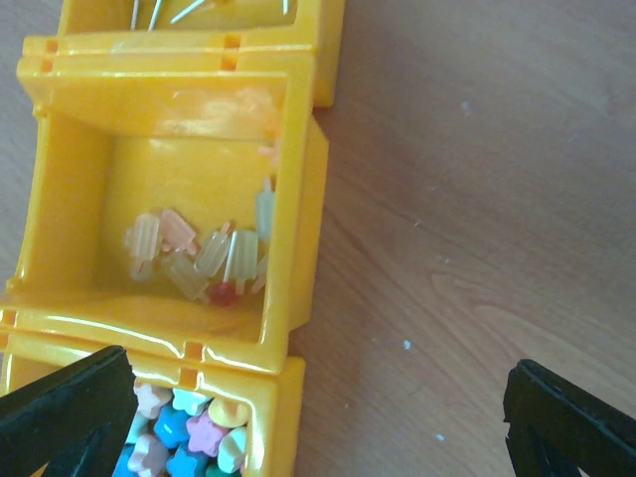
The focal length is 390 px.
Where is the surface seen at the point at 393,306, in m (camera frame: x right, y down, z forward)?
(0.039, 0.036, 0.206)

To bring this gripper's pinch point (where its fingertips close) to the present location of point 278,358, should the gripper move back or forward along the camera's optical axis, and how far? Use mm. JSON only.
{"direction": "forward", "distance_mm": 43}

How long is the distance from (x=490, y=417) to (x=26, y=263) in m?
0.255

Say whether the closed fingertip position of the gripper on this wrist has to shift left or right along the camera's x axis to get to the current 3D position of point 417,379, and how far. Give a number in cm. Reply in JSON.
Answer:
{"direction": "right", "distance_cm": 5.0}

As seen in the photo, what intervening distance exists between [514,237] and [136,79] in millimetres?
191

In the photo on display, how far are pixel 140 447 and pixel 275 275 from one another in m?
0.146

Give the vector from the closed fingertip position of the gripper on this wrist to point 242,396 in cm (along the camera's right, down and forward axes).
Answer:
(-2.8, 2.2, 4.3)

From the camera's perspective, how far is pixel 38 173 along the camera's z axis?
0.210 meters

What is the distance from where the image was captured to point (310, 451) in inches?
8.24

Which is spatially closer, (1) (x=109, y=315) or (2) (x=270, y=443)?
(2) (x=270, y=443)

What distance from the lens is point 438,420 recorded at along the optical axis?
19.6cm

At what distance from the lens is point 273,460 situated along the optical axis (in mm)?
140

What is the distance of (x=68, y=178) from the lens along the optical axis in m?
0.223

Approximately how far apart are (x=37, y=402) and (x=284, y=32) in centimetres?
13.9

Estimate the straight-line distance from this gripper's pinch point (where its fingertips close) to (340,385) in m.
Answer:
0.123

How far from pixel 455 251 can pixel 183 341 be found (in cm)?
13.8

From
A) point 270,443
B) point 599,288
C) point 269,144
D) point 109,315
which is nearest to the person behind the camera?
point 270,443

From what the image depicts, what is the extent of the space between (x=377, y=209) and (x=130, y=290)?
0.514ft

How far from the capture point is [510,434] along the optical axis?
8.8 cm

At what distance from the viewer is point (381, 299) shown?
8.19 inches

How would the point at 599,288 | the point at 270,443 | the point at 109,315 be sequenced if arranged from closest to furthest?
1. the point at 270,443
2. the point at 109,315
3. the point at 599,288

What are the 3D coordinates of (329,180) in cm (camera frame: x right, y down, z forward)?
(0.6, -3.2, 22.0)

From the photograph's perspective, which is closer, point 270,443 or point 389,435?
point 270,443

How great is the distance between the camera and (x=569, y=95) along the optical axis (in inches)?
7.70

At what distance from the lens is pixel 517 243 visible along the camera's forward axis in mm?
195

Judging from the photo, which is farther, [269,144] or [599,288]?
[269,144]

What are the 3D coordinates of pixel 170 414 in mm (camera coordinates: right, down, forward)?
(-82, 98, 213)
